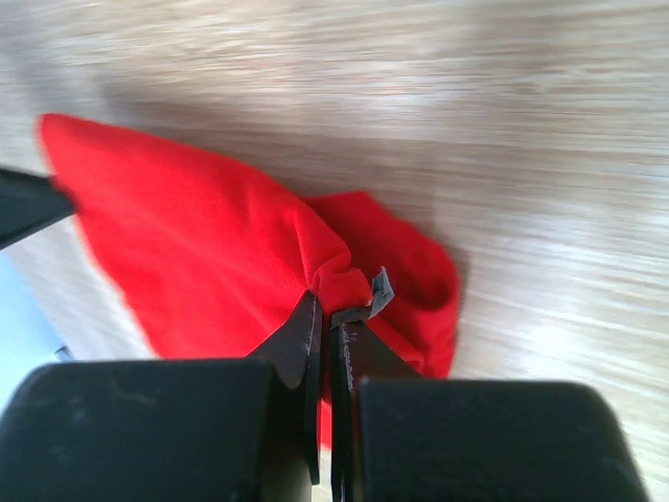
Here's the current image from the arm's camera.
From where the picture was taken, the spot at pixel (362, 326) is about 0.107 meters away.
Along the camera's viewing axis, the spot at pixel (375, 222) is 0.177 meters out.
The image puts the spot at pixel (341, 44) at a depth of 0.150 meters.
